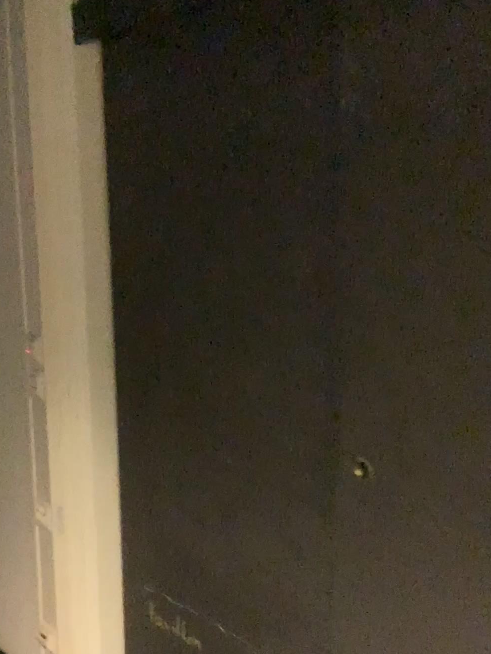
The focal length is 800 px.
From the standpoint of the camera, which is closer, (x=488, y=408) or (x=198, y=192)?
(x=488, y=408)

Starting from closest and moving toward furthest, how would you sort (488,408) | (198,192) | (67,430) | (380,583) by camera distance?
(488,408) < (380,583) < (198,192) < (67,430)

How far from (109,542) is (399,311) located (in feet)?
4.19

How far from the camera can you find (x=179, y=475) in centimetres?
209

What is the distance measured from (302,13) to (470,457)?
36.1 inches

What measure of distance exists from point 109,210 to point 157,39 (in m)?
0.48

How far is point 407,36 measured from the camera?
142 centimetres

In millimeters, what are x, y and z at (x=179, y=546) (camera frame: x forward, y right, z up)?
(2126, -178, -592)

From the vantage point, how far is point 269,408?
5.93ft

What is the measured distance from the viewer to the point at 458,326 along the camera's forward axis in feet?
4.54

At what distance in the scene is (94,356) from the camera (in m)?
2.25

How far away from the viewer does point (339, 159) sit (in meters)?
1.57

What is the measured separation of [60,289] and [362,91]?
110 centimetres

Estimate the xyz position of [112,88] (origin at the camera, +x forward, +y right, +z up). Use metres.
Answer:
(2.17, -0.36, 0.64)

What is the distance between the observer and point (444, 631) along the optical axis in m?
1.45

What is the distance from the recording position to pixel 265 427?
182 cm

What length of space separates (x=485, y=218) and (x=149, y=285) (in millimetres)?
1018

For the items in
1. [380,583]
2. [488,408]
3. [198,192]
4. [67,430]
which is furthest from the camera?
[67,430]

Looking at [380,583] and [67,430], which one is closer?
[380,583]

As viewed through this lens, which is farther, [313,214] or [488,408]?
[313,214]

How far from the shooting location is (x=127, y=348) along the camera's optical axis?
223cm

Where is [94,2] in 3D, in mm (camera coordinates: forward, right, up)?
(2055, -384, 819)

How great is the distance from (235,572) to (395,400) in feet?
2.36
